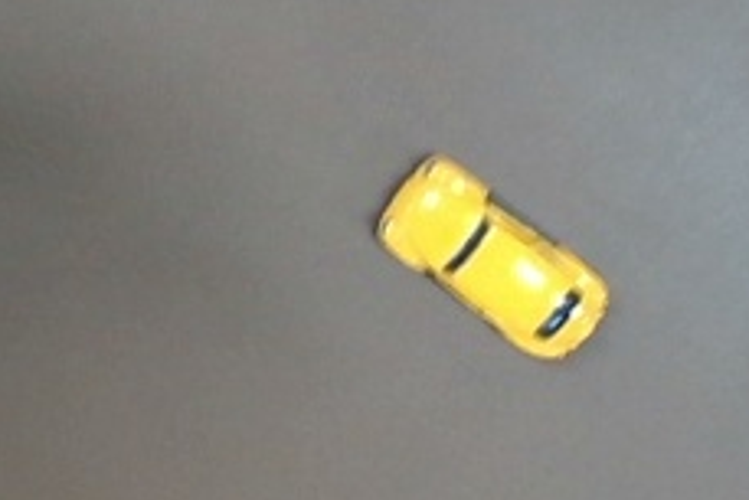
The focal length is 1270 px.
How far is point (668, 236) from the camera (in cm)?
56.8
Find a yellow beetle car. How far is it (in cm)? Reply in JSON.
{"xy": [528, 285], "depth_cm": 54.4}
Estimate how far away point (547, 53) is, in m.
0.563
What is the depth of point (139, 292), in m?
0.600
